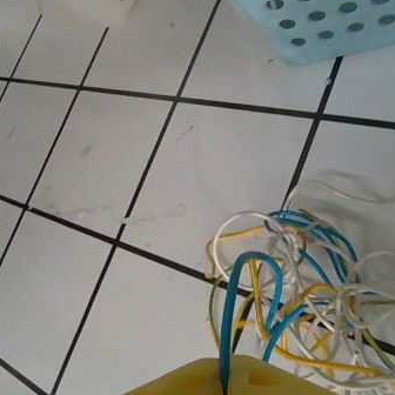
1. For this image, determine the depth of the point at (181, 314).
From the lens, the point at (181, 314) is about 246 mm away.
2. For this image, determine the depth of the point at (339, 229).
From the lens, the point at (339, 229) is about 217 mm away.
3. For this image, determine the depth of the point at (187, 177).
From the lens, the point at (187, 177) is about 277 mm away.
